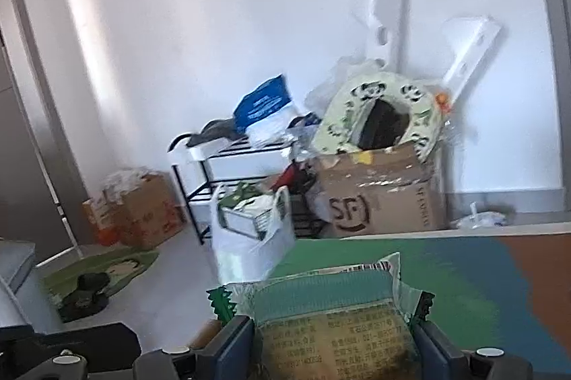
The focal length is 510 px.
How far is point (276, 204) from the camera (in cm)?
178.0
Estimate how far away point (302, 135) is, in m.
1.76
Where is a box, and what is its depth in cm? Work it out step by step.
Pixel: (147, 216)
Edge pixels: (130, 190), (164, 241)
Size in the image = sqrt((164 - 130)^2 + (241 - 190)^2) = 61 px
True size ≈ 30.5 cm
Depth = focal length * true size / size in the image = 510 * 30.5 / 61 = 255.0 cm
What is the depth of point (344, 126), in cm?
163.8
